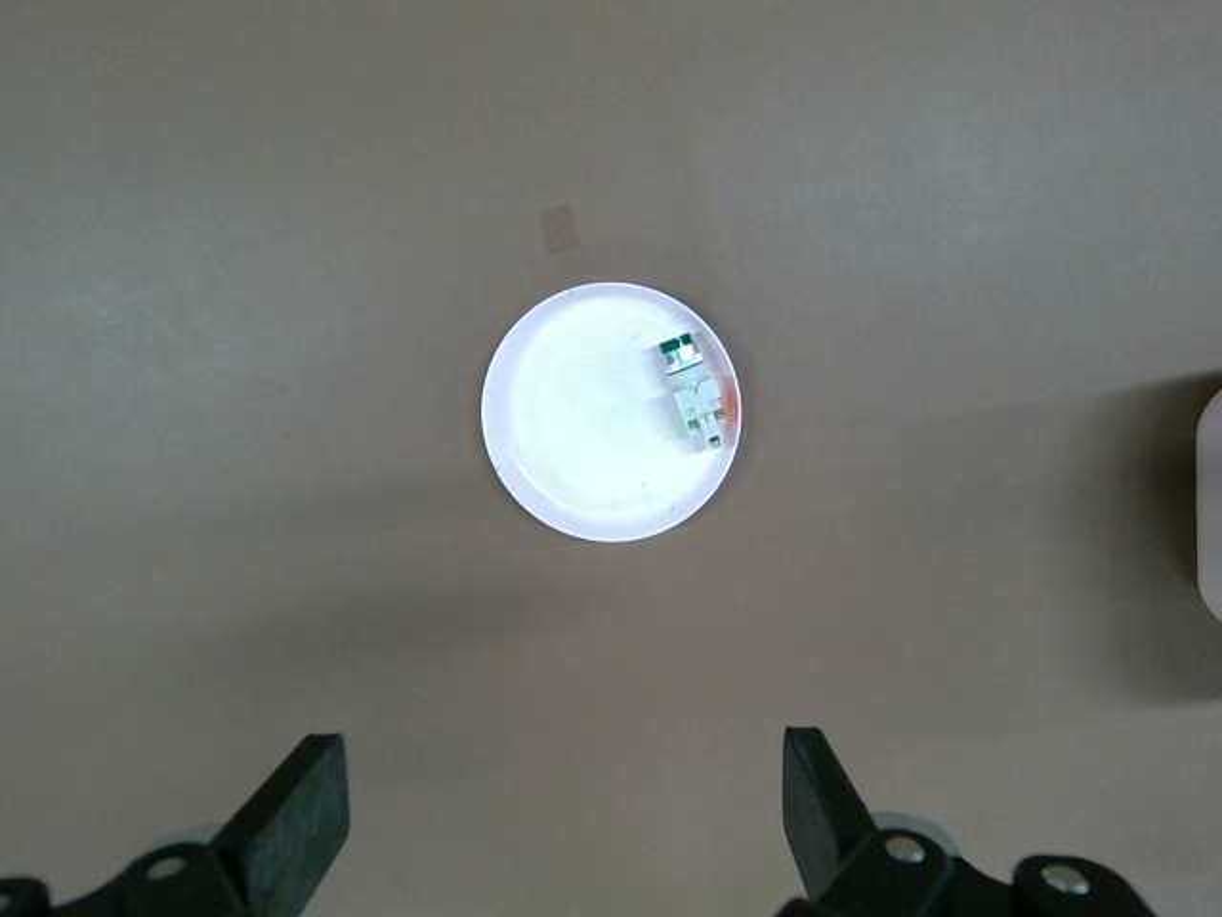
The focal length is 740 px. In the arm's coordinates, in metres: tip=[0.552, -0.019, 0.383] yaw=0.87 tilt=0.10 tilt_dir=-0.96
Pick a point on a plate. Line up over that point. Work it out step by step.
Plate: at (587, 440)
Where the gripper would land: (617, 451)
Gap right in the image ≈ -0.023 m
Gap up in the image ≈ 0.008 m
Image right, in the arm's axes = (cos(yaw), sin(yaw)) = (cos(0.87), sin(0.87)) = (0.645, 0.764)
Image up, in the arm's axes = (-sin(yaw), cos(yaw)) = (-0.764, 0.645)
Move = gap right · image right + gap up · image up = -0.023 · (0.645, 0.764) + 0.008 · (-0.764, 0.645) = (-0.021, -0.012) m
New position = tip + move = (0.552, -0.019) + (-0.021, -0.012) = (0.531, -0.031) m
Length of the move = √((-0.021)² + (-0.012)²) = 0.024 m
Lined up before the move (within 0.02 m)? 0.024 ≥ 0.02, so no
